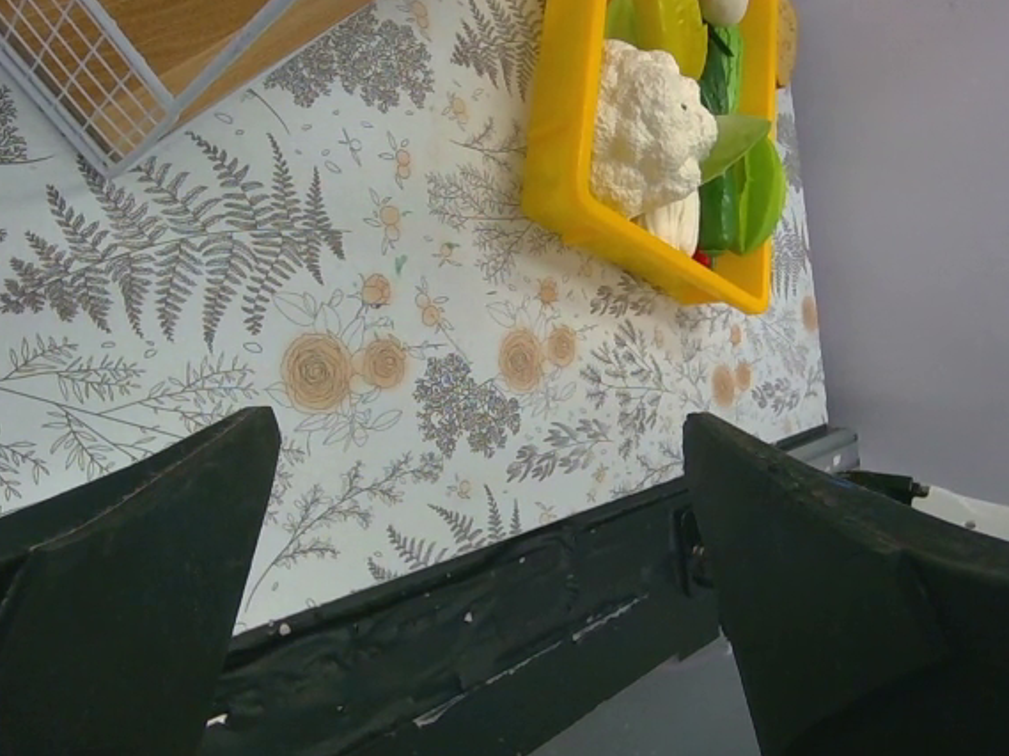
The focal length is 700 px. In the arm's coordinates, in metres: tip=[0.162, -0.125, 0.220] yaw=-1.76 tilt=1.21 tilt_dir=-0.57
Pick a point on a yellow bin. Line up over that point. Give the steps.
Yellow bin: at (559, 201)
Going straight down, the gripper lands at: (144, 441)
Gap right in the picture ≈ 0.209 m
Gap up in the picture ≈ 0.149 m
Picture right, in the arm's axes = (cos(yaw), sin(yaw)) = (cos(-1.76), sin(-1.76)) = (-0.188, -0.982)
Picture up, in the arm's axes = (-sin(yaw), cos(yaw)) = (0.982, -0.188)
Move = gap right * picture right + gap up * picture up = 0.209 * (-0.188, -0.982) + 0.149 * (0.982, -0.188) = (0.107, -0.233) m
Goal = tip + move = (0.162, -0.125) + (0.107, -0.233) = (0.269, -0.358) m
Length of the move = sqrt(0.107^2 + (-0.233)^2) = 0.256 m
Already lined up (within 0.02 m)? 0.256 >= 0.02, so no
